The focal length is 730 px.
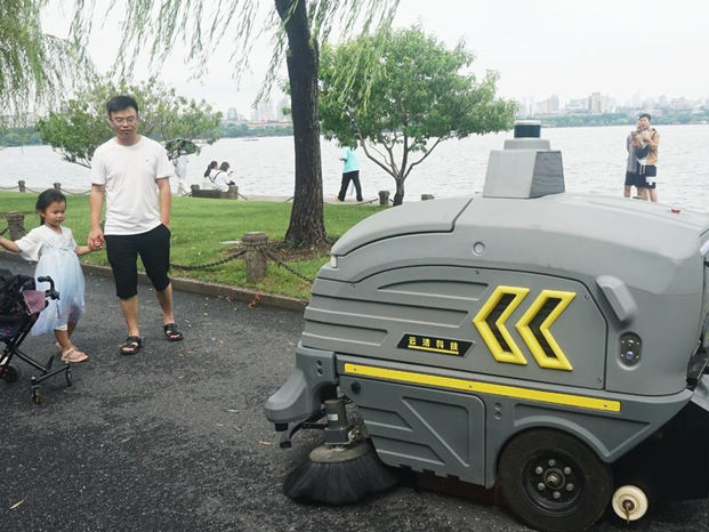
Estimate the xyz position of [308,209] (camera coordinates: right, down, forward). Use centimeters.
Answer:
(-59, -73, 944)

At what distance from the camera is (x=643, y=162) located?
35.7ft

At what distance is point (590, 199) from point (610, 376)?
87cm

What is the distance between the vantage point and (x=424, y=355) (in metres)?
3.17

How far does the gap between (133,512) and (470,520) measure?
1522 millimetres

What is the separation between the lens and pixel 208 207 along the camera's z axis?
1710 cm

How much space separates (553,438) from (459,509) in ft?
1.93

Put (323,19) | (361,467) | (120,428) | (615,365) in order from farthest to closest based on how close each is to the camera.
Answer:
(323,19)
(120,428)
(361,467)
(615,365)

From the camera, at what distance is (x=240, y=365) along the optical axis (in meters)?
5.40

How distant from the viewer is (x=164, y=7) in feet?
26.5

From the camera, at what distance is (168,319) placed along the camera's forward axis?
243 inches

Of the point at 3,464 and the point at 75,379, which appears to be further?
the point at 75,379

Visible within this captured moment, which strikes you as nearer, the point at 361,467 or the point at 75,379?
the point at 361,467

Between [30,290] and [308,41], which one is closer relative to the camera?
[30,290]

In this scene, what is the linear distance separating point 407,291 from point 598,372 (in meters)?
0.85

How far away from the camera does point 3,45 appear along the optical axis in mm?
14192

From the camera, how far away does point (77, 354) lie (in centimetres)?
558

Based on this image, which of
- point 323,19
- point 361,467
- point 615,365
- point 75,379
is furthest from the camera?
point 323,19

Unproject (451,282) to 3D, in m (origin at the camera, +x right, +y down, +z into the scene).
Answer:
(0.41, 0.07, 3.08)

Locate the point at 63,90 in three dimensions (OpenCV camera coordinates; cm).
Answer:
(-655, -394, 1635)

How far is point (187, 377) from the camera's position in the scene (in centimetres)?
517

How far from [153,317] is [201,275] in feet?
5.17

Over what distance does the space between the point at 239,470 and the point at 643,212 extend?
230 cm
